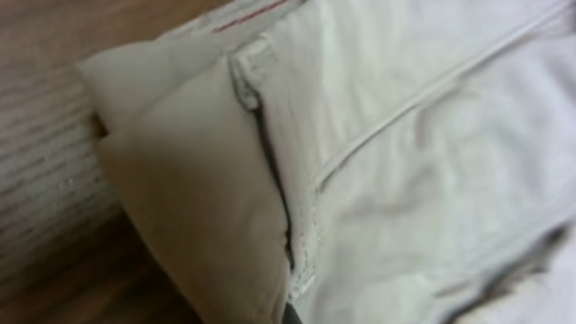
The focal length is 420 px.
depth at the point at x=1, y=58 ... 12 cm.
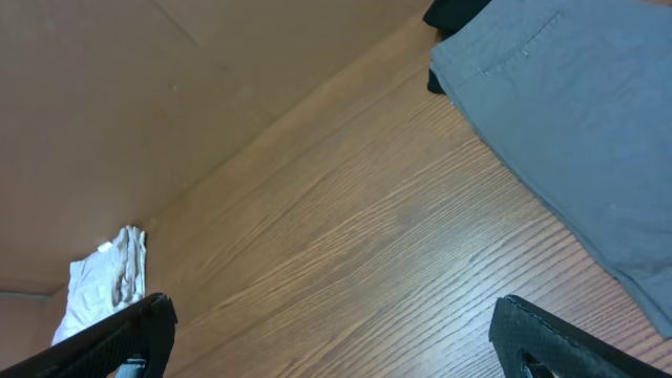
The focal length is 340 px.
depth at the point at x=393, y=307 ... 48 cm.
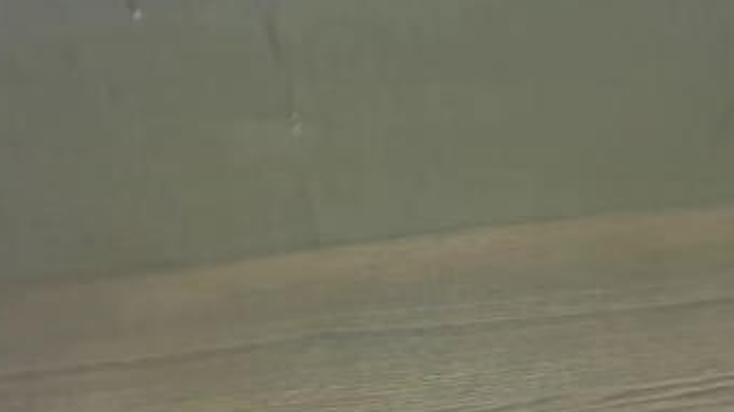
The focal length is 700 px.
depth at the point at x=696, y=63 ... 56 cm.
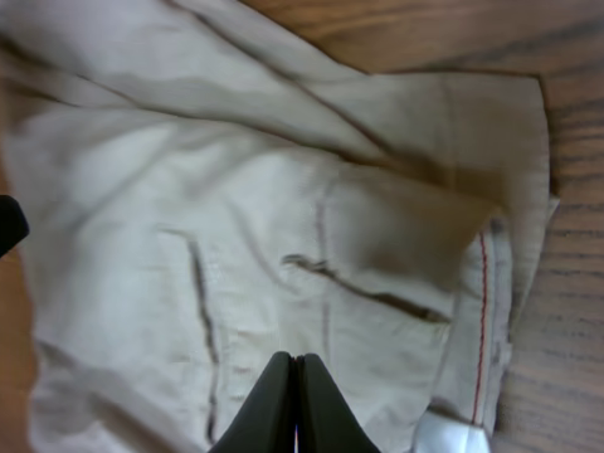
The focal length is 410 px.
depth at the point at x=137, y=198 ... 20 cm.
